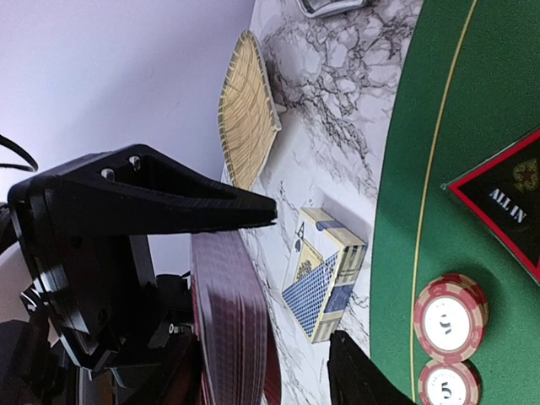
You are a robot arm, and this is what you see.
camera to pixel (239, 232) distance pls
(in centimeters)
9.7 centimeters from the camera.
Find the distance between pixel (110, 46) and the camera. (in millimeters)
Somewhere near 401 millimeters.
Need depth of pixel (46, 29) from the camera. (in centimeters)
That's 33.7 centimeters.
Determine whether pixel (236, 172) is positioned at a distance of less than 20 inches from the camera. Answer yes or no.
yes
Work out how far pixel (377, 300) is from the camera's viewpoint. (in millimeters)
Its depth is about 170 millimeters.
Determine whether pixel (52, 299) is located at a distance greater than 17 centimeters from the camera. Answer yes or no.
no
